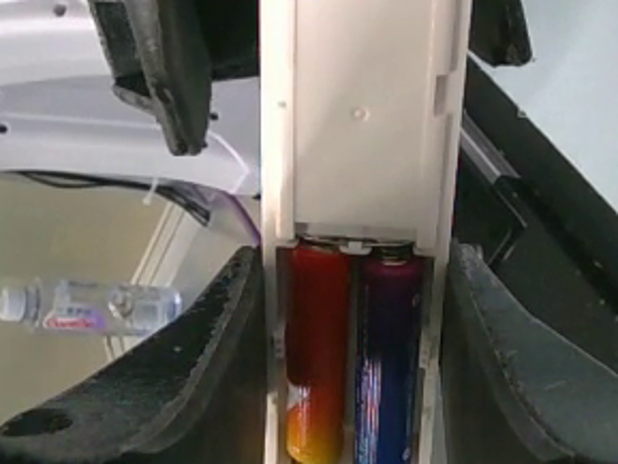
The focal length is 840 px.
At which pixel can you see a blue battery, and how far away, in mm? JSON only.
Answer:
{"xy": [390, 368], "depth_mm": 134}

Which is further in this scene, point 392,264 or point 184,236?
point 184,236

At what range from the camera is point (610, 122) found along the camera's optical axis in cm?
48.4

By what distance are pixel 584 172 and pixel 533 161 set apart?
0.045 m

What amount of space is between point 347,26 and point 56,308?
793mm

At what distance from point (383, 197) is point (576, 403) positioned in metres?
0.055

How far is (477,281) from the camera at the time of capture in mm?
116

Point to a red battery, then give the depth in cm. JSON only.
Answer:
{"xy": [319, 362], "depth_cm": 13.6}

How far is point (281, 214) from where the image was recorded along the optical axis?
0.427ft

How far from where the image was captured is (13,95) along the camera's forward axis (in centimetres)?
44.6

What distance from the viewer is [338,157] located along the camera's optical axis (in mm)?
126

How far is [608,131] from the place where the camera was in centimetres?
48.5

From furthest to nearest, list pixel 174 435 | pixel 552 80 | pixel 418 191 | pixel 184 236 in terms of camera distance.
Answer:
pixel 184 236 > pixel 552 80 > pixel 418 191 > pixel 174 435

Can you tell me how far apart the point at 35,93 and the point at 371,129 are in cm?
36.6

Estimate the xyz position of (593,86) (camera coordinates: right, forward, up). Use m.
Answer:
(0.174, 0.497, 0.089)

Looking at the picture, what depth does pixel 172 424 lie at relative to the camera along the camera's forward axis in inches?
2.94

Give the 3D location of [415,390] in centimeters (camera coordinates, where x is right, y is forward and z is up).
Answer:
(1.7, 13.7, -2.5)

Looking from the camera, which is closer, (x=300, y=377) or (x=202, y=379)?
(x=202, y=379)

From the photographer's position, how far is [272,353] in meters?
0.095
